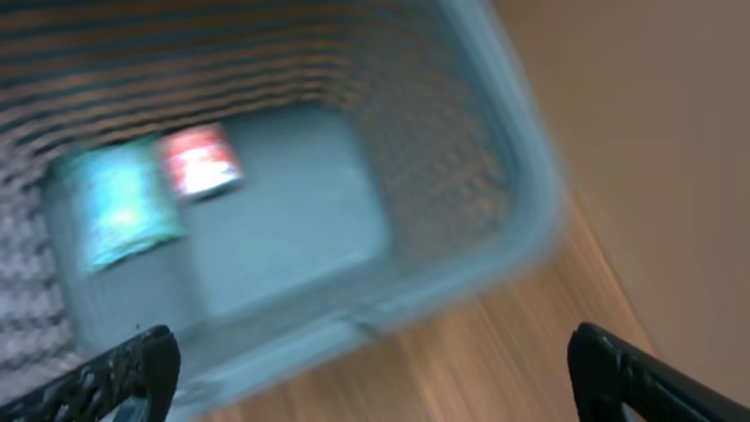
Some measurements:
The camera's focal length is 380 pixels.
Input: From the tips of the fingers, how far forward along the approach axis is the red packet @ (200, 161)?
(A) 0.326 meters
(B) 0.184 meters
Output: (A)
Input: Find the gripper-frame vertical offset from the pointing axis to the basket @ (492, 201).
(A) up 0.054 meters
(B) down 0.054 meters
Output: (B)
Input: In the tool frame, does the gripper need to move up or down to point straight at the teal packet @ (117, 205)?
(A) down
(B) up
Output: (A)
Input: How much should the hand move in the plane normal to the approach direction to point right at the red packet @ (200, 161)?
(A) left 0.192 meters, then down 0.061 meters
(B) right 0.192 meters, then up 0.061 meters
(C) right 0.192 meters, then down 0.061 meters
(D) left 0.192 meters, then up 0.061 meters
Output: (A)
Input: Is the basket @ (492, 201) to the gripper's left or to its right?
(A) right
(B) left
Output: (A)
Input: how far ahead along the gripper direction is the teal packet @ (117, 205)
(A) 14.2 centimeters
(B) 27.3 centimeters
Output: (B)
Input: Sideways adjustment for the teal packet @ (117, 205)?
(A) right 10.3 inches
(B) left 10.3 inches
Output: (B)
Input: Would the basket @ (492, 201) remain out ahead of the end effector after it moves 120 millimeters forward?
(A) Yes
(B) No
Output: (A)
